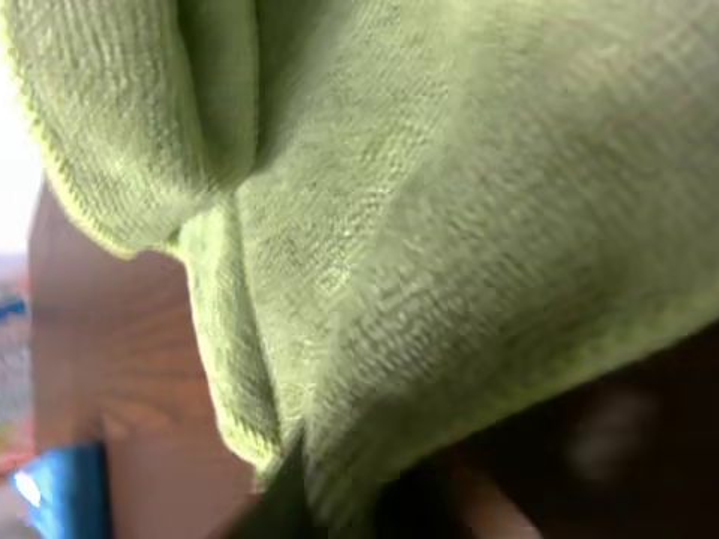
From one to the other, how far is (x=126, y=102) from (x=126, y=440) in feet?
0.884

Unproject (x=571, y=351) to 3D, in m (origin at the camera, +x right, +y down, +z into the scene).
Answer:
(0.034, 0.013, 0.077)

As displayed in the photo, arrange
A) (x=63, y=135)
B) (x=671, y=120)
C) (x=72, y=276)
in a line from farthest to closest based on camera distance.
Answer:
(x=72, y=276) > (x=63, y=135) > (x=671, y=120)

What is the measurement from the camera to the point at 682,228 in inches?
2.74

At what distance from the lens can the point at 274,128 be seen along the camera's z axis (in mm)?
129

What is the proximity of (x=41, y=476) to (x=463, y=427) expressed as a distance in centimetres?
39.7

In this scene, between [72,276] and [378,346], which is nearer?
[378,346]

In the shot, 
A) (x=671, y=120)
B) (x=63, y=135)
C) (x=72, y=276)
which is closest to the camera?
(x=671, y=120)

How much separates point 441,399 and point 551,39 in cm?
6.1

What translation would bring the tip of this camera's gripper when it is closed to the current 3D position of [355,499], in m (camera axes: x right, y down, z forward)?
(0.002, -0.002, -0.027)

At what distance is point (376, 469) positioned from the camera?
6.7cm

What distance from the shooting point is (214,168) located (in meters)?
0.125

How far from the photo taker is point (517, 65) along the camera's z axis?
82 millimetres

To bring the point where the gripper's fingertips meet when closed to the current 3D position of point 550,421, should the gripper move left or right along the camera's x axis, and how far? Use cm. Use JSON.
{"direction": "right", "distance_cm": 3.6}

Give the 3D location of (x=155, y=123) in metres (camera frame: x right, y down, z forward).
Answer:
(-0.047, -0.034, 0.111)

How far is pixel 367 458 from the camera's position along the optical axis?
7.2 centimetres

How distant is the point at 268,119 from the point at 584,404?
0.101m

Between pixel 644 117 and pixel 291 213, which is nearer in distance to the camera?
pixel 644 117

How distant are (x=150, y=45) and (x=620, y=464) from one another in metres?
0.118

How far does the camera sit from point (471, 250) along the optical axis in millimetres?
77

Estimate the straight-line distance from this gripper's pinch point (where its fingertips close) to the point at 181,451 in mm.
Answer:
167

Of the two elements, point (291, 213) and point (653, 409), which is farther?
point (291, 213)

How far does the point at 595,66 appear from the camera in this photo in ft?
0.239

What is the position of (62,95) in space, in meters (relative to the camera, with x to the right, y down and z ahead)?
(-0.064, -0.038, 0.102)

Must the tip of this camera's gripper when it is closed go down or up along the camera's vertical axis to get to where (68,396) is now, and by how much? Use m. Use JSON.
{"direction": "down", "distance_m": 0.095}

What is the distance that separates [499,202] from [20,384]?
112.6 cm

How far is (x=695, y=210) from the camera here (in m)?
0.068
